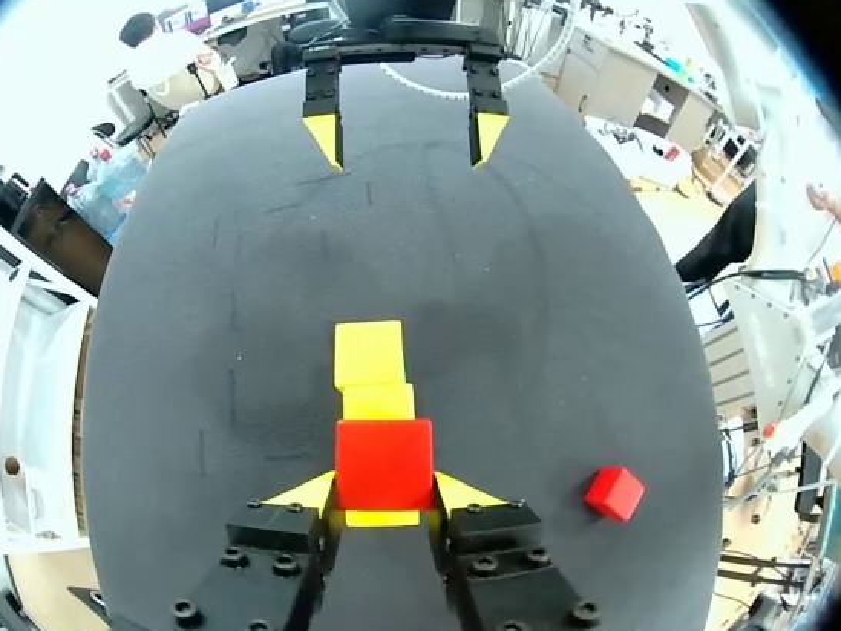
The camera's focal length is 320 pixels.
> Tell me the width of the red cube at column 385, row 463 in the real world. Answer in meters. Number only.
0.033
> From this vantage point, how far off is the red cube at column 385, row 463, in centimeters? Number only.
10.5
